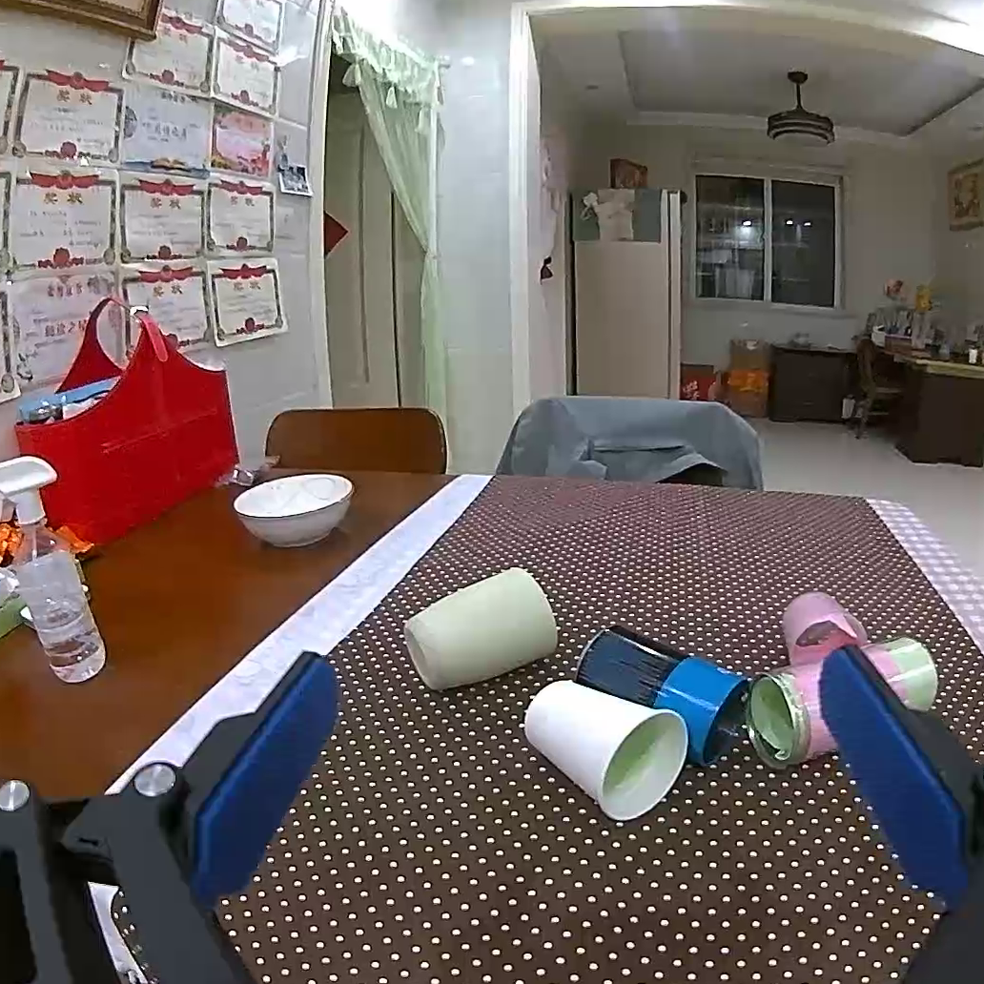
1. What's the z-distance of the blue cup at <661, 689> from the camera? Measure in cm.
~35.5 cm
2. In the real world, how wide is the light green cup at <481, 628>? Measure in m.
~0.074 m
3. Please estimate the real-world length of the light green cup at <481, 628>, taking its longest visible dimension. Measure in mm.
~114 mm
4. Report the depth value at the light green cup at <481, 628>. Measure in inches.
~16.7 in
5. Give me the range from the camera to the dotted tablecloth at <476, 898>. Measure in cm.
~25.4 cm
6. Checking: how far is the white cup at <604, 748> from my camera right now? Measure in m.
~0.298 m
